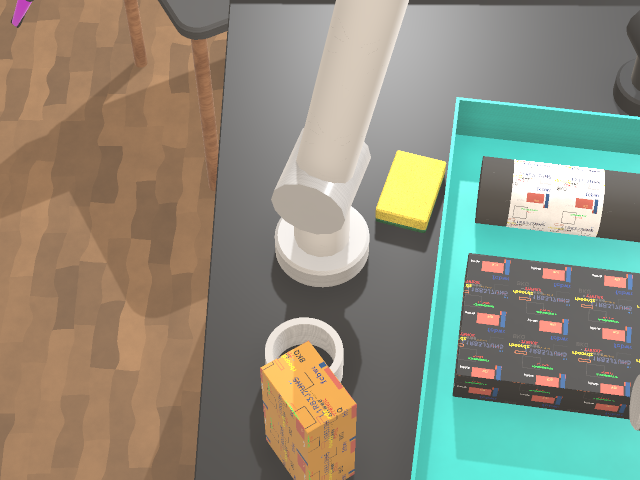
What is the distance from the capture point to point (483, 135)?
5.918 feet

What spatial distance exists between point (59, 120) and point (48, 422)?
70.7 centimetres

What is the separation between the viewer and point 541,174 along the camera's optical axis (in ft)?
5.44

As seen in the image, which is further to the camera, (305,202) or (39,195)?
(39,195)

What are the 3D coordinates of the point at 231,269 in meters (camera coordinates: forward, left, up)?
(1.686, 0.114, -0.038)

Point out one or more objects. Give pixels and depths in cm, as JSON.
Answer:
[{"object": "box", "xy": [308, 416], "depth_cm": 137.0}]

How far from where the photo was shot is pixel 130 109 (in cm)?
274.8

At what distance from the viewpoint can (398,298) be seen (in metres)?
1.66

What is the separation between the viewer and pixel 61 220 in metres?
2.58

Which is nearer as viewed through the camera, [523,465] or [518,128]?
[523,465]

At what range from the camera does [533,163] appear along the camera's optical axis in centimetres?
167.7

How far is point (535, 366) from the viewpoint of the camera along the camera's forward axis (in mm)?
1532

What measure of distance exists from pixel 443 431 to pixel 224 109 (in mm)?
580

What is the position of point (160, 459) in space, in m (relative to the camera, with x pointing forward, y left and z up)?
(2.282, 0.279, -0.384)

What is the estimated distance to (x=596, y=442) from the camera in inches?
60.55

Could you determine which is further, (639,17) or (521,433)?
(639,17)

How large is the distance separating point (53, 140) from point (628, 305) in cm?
148.3

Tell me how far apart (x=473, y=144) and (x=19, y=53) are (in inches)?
54.44
